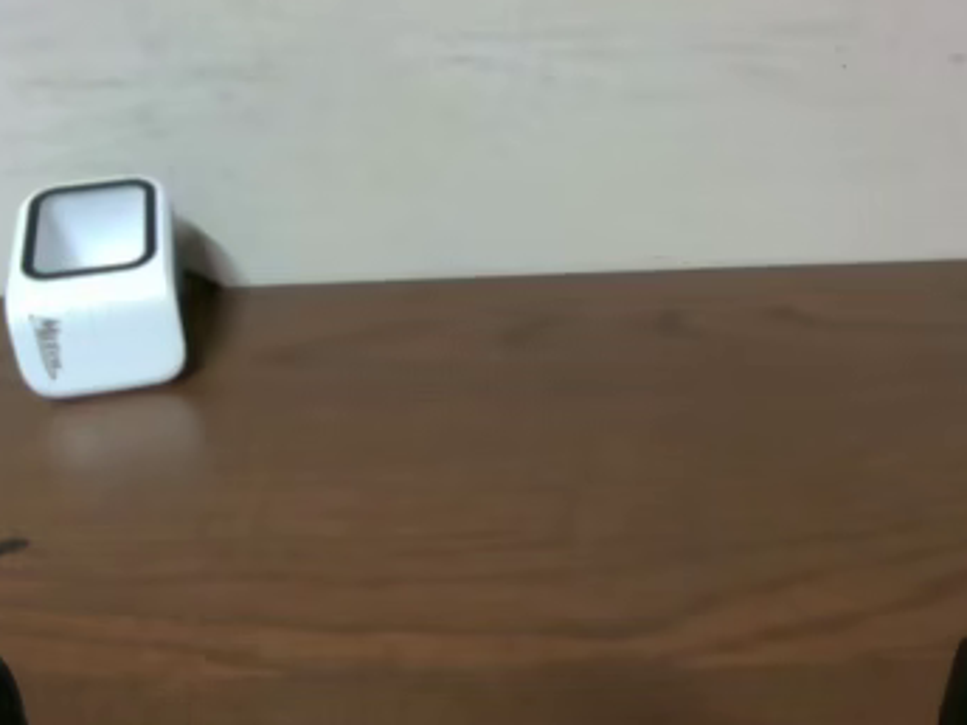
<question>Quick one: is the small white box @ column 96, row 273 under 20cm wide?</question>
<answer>Yep.</answer>
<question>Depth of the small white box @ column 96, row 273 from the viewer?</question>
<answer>Close to 47.6cm.</answer>
